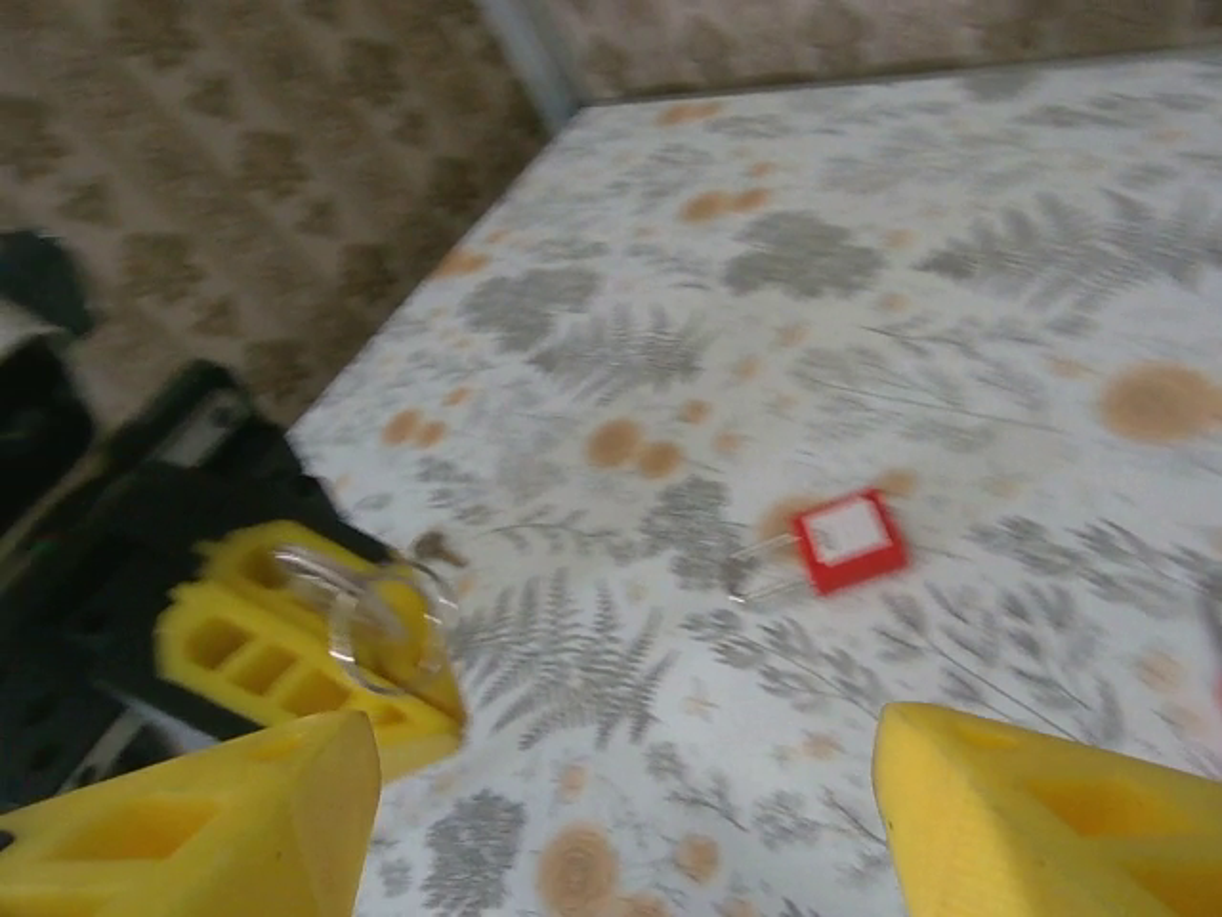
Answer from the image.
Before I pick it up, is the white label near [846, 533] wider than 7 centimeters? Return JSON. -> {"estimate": false}
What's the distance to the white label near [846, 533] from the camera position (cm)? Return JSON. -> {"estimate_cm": 34.9}
